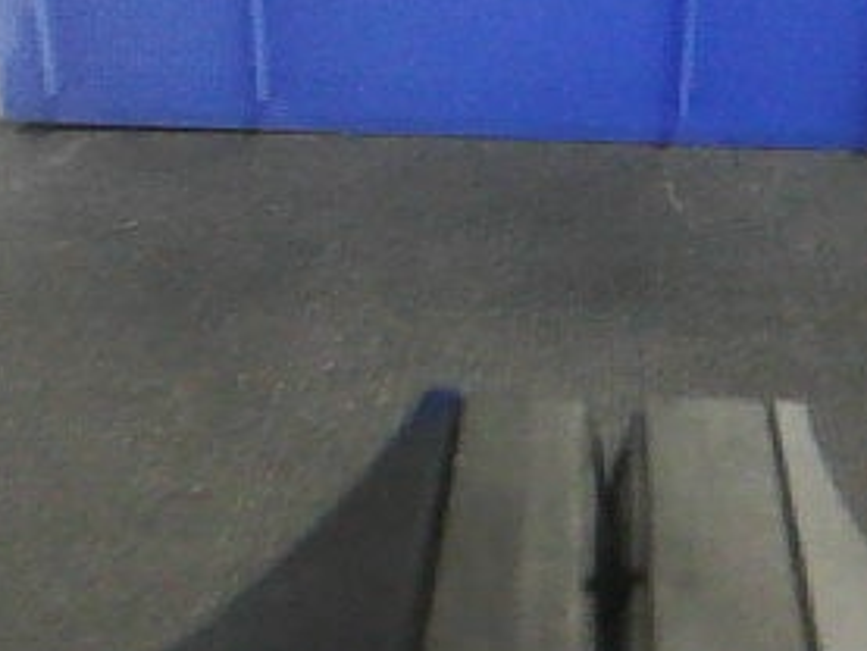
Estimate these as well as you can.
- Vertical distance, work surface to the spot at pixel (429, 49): 3 cm.
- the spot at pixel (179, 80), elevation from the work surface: 2 cm.
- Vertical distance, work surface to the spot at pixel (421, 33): 4 cm.
